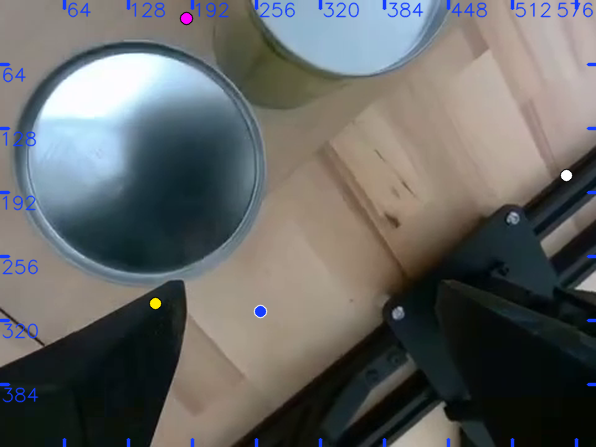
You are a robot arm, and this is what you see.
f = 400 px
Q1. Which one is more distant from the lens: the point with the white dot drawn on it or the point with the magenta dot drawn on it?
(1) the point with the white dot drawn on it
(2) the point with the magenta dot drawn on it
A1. (1)

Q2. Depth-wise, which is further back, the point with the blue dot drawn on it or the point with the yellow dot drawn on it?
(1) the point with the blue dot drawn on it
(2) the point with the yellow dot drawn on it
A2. (1)

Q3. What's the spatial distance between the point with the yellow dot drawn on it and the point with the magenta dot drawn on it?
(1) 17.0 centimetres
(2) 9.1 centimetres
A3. (1)

